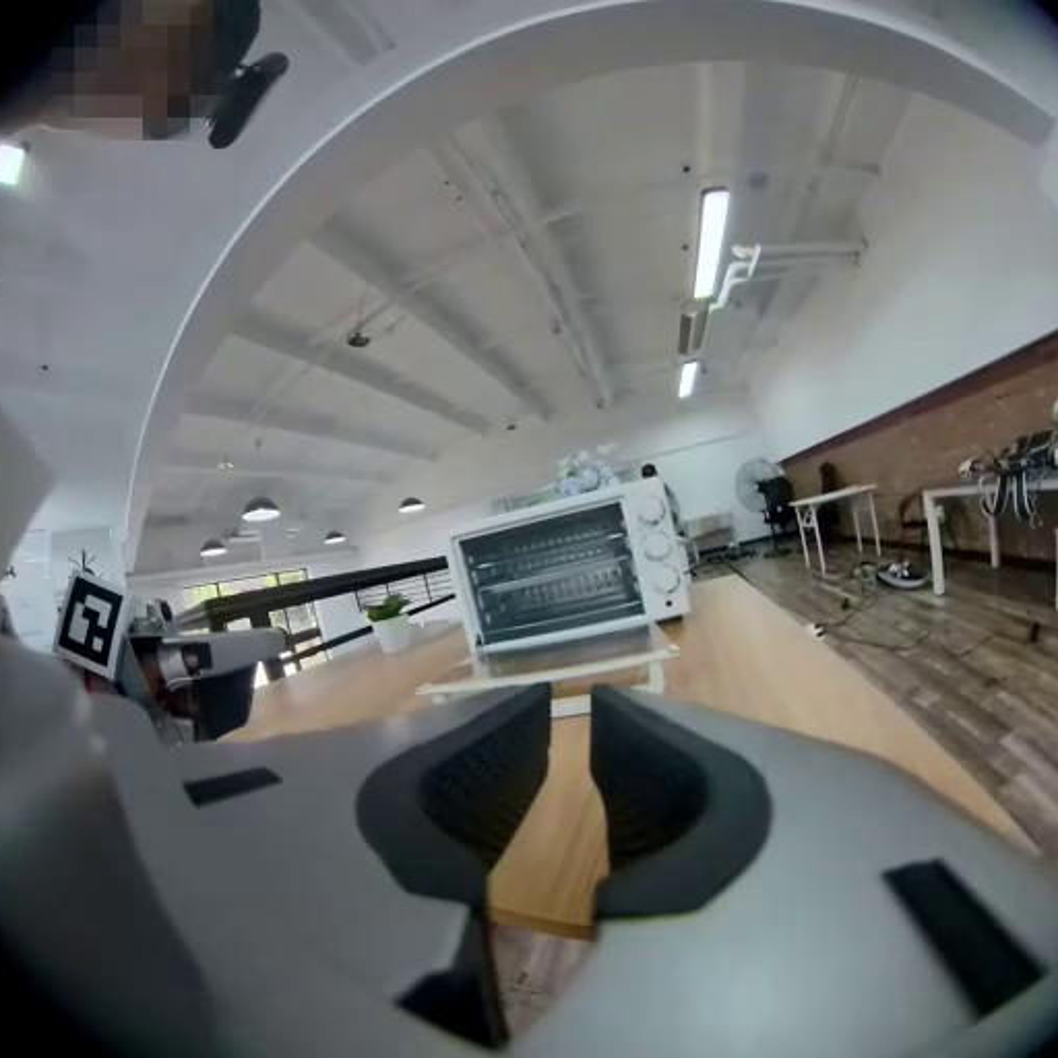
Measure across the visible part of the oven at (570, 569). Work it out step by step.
Physical size ≈ 42.1 cm
Opposite edges: (459, 595), (681, 544)
Size in pixels = √((681 − 459)² + (595 − 544)²) = 228 px
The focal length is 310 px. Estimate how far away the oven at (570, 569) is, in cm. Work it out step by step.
Depth = focal length × physical size / size in pixels = 310 × 42.1 / 228 = 57.2 cm
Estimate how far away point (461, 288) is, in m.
2.621
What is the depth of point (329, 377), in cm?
332.8
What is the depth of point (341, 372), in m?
3.238
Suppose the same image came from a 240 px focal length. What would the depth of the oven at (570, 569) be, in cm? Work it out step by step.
Depth = focal length × physical size / size in pixels = 240 × 42.1 / 228 = 44.3 cm
